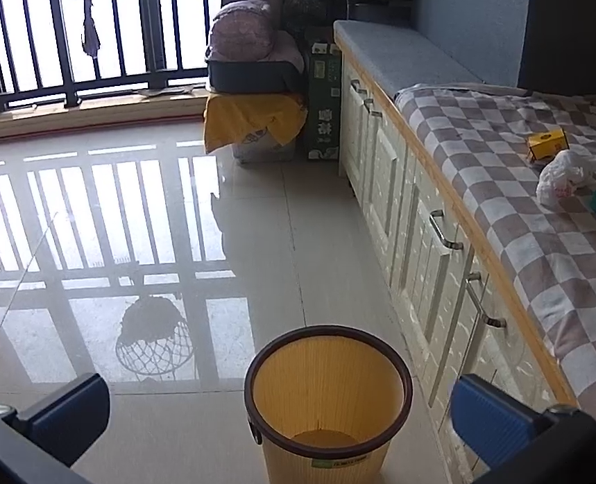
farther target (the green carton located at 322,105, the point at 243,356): the green carton located at 322,105
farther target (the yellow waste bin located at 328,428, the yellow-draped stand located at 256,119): the yellow-draped stand
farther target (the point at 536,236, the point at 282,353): the point at 282,353
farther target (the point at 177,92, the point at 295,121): the point at 177,92
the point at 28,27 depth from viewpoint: 2.02 metres
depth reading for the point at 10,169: 1.95 metres
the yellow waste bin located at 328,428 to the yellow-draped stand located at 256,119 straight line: 1.11 metres
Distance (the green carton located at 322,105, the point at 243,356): 1.00 metres
